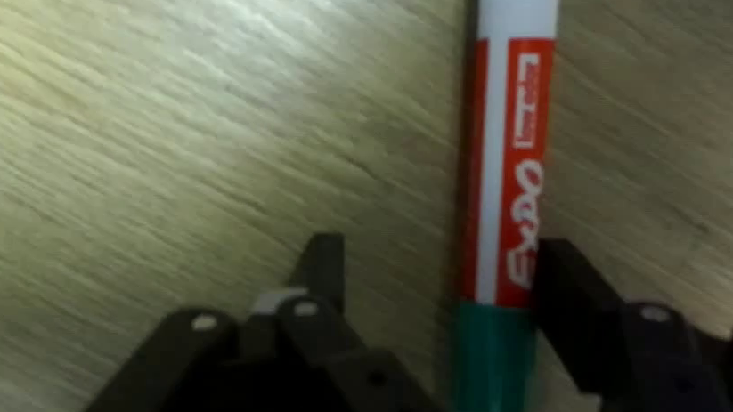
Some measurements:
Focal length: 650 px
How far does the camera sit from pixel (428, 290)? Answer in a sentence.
The camera is separated from pixel (428, 290) by 18.5 centimeters.

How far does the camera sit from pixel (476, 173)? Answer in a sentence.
The camera is separated from pixel (476, 173) by 16.8 centimeters.

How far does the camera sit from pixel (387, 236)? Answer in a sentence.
The camera is separated from pixel (387, 236) by 18.0 centimeters.

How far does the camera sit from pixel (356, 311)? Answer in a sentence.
The camera is separated from pixel (356, 311) by 18.2 centimeters.

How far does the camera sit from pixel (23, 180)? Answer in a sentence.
The camera is separated from pixel (23, 180) by 16.0 centimeters.

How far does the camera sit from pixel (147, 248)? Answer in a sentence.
The camera is separated from pixel (147, 248) by 16.8 centimeters.

